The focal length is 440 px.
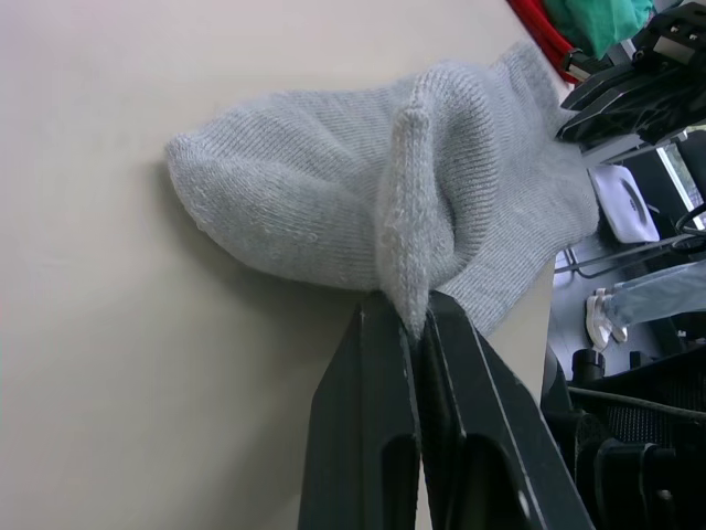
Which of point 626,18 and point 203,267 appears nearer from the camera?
point 203,267

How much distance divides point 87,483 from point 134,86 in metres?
0.089

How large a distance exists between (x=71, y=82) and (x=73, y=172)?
0.024 meters

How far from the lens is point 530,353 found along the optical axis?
181mm

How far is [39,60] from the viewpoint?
96 mm

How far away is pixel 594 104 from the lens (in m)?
0.210

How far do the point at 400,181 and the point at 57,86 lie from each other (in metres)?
0.082

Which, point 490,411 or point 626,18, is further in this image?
point 626,18

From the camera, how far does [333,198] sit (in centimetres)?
10.2

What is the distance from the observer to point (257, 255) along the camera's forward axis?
103mm

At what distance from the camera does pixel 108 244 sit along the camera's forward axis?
92 mm

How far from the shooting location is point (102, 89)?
0.335 ft

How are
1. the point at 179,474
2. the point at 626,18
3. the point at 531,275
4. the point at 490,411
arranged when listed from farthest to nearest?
1. the point at 626,18
2. the point at 531,275
3. the point at 179,474
4. the point at 490,411

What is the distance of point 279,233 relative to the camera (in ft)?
0.326

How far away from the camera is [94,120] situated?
9.9 centimetres

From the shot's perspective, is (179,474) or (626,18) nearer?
(179,474)

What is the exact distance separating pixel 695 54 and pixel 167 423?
28.7 centimetres

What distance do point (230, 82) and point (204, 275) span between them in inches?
2.38

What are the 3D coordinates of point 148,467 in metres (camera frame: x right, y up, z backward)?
(-0.039, -0.038, -0.081)

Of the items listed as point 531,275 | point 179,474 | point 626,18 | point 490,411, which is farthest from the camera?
point 626,18

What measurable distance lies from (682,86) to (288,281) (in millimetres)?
240

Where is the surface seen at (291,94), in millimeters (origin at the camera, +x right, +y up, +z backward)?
(-19, 52, -133)

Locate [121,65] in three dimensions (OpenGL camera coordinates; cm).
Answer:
(-5.8, 5.0, -10.8)
